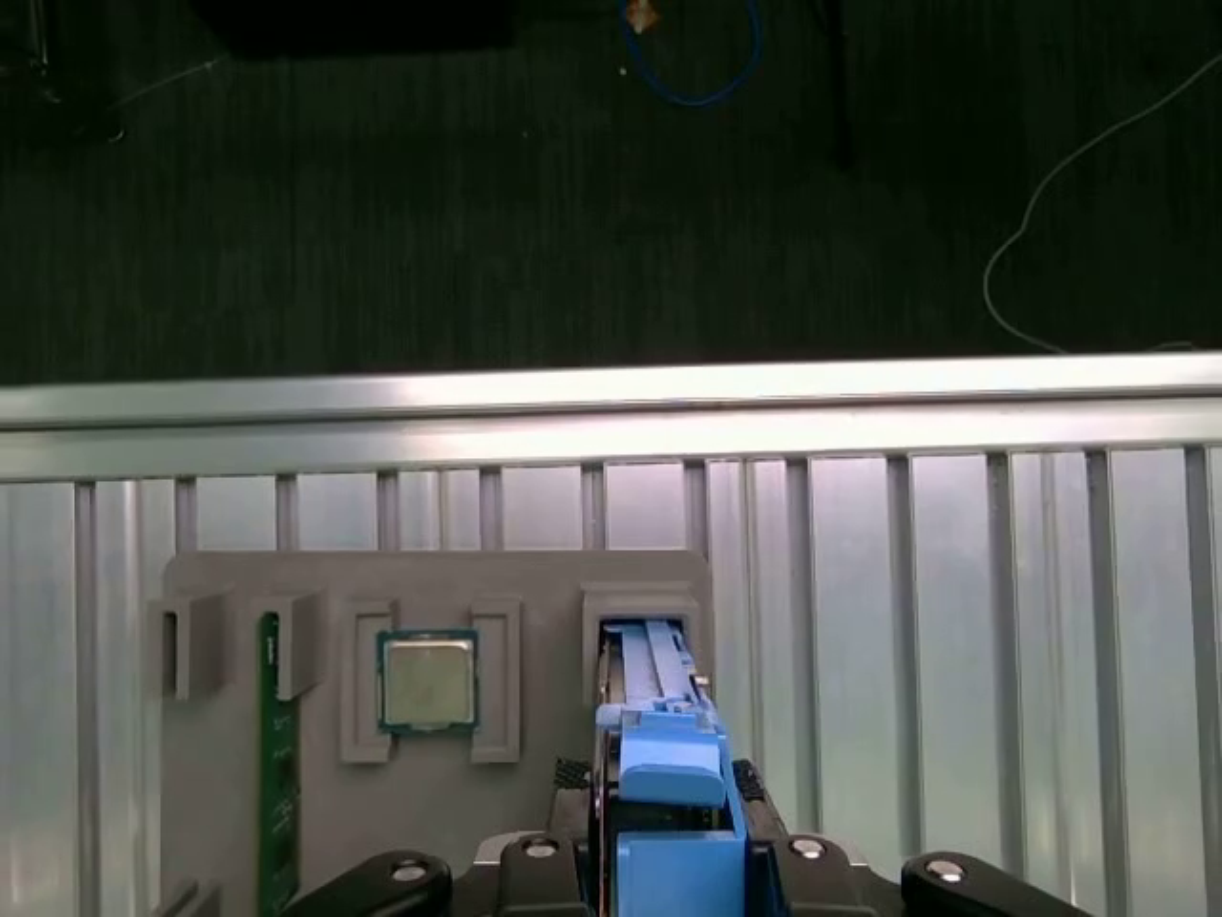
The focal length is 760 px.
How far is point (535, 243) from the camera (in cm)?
110.1
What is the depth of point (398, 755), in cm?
28.0
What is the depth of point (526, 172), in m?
1.103
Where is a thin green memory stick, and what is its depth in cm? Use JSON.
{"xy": [277, 715], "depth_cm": 26.4}
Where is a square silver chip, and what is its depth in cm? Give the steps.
Pixel: (426, 686)
Endpoints: (427, 633), (427, 730)
Apparent span = 730 - 633 = 97 px
True span ~ 3.5 cm
Depth = focal length * true span / apparent span = 760 * 3.5 / 97 = 27.4 cm
